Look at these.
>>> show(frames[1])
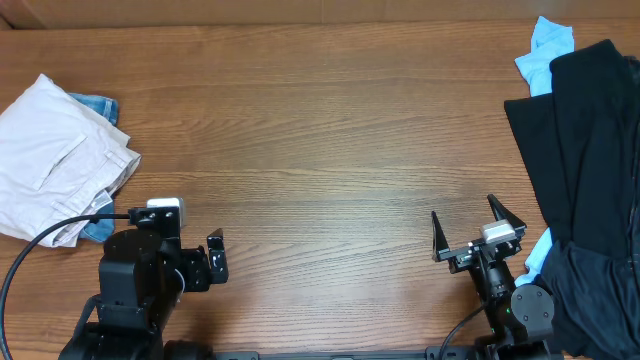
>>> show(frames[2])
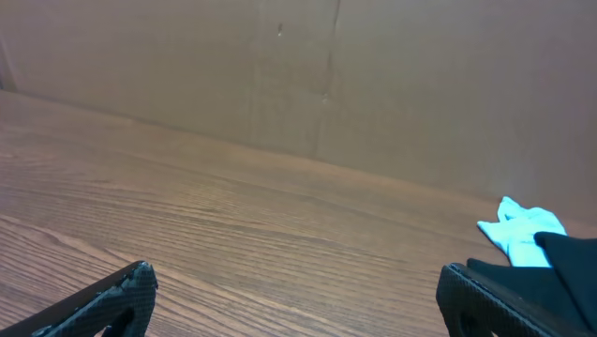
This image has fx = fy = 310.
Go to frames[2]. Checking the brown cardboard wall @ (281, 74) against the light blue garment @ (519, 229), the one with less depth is the light blue garment.
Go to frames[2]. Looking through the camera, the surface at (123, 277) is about 0.079 m away.
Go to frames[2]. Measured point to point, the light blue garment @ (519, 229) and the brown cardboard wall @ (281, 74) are 0.485 m apart.
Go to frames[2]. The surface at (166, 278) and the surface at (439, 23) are 0.540 m apart.
